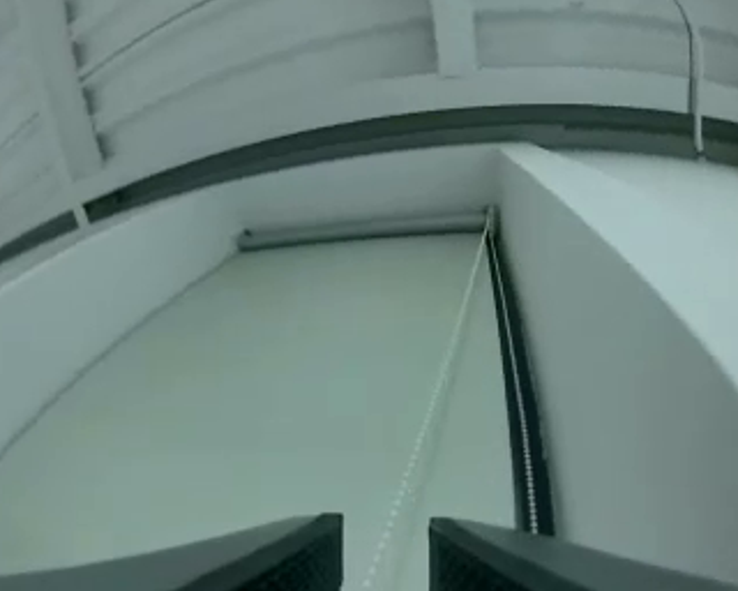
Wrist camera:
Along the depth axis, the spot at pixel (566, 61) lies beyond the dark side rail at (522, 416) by fifty-six centimetres.
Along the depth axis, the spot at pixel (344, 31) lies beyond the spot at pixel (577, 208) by seventy-eight centimetres.
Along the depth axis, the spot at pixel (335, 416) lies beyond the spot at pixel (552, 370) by seven centimetres.
